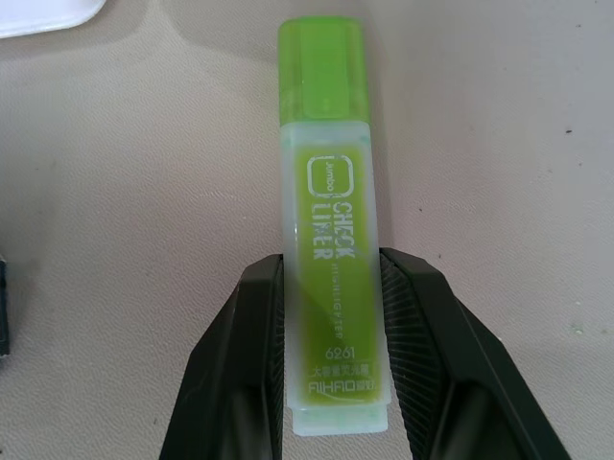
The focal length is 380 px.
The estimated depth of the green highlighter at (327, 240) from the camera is 0.09 m.
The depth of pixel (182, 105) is 0.11 m.
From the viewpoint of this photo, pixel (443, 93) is 0.12 m away.
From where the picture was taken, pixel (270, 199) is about 0.11 m away.
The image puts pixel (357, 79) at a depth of 0.10 m.
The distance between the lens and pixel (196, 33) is 0.12 m.
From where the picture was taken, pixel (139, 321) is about 0.10 m away.
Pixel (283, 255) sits 0.09 m from the camera.
